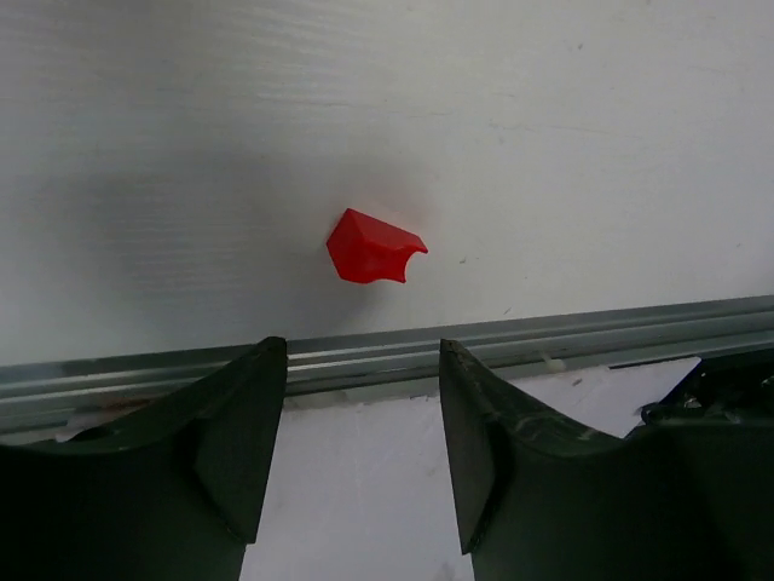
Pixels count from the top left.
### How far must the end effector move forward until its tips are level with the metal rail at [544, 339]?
approximately 2.4 inches

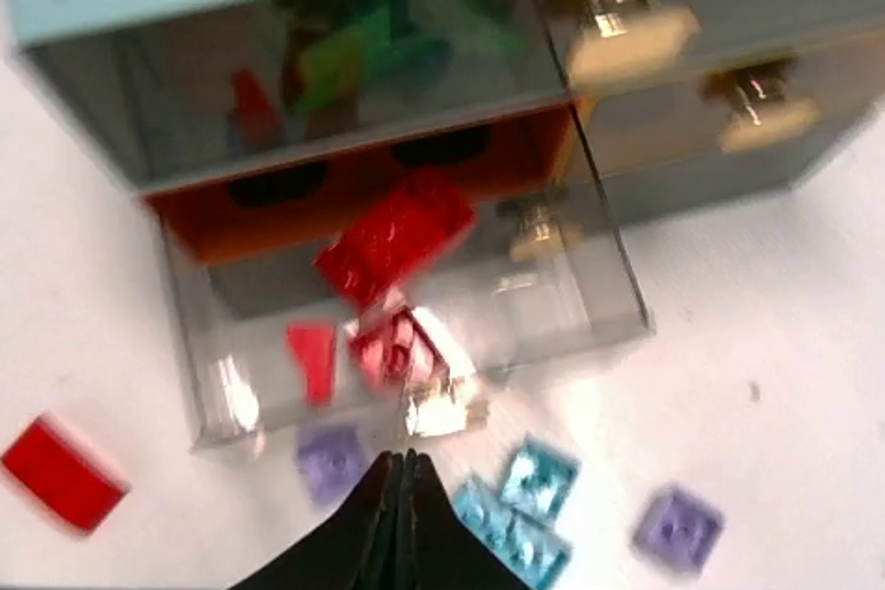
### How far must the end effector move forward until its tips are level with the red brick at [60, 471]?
approximately 4.5 inches

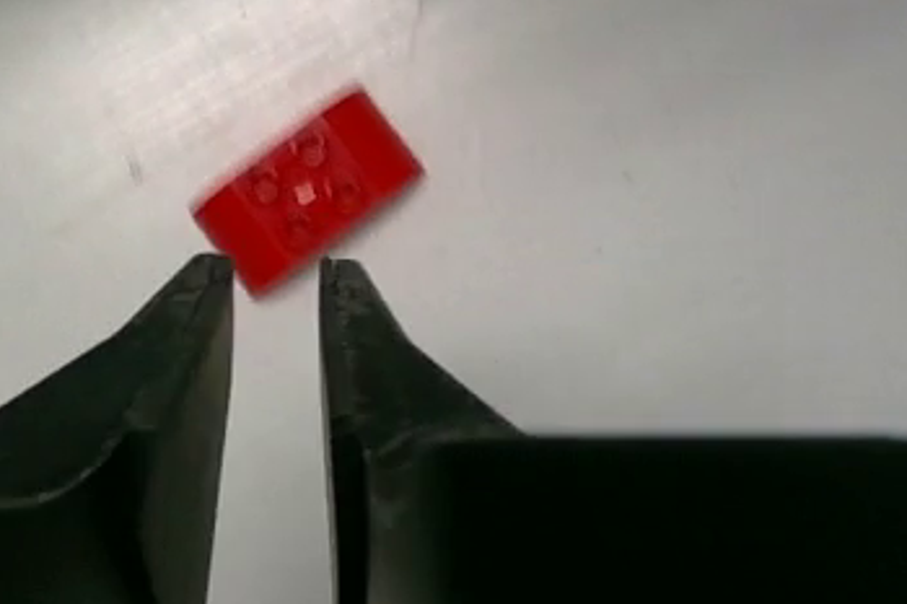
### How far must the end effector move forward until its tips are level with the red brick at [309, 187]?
approximately 3.6 inches

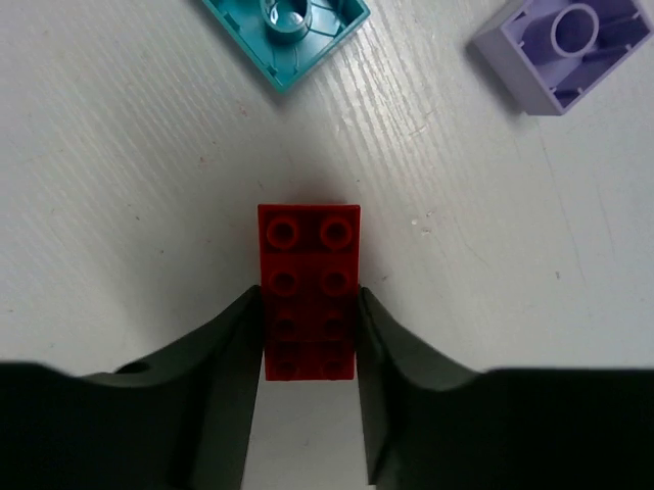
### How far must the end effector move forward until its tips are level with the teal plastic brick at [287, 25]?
approximately 1.5 inches

